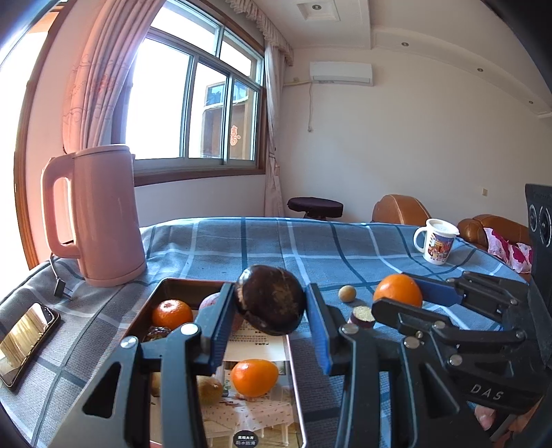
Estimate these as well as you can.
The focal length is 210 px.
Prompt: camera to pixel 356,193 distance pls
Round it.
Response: That's 8 feet.

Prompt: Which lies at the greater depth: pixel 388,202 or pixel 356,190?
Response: Pixel 356,190.

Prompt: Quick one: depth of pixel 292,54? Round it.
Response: The camera is 7 feet from pixel 292,54.

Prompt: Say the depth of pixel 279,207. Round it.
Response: 8 feet or so.

